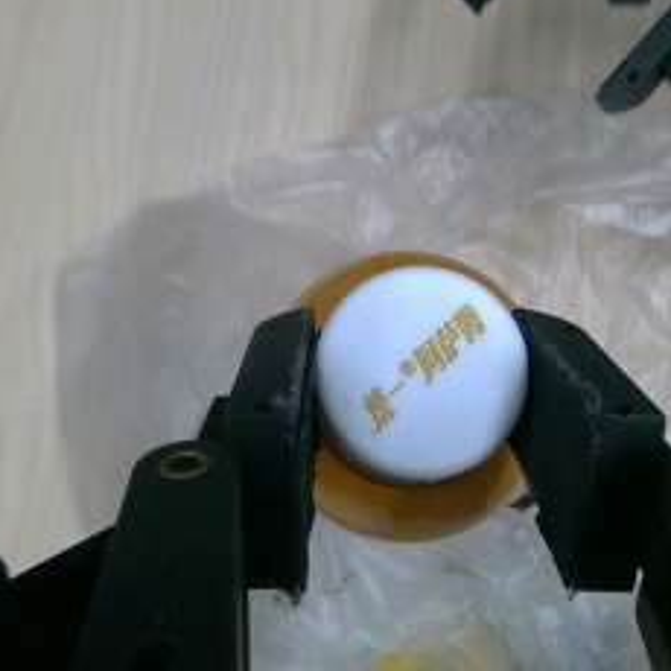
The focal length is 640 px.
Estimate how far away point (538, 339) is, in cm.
9.3
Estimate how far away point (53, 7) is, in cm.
36.5
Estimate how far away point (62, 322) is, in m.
0.30
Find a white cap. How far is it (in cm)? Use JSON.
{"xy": [421, 351], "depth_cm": 9.1}
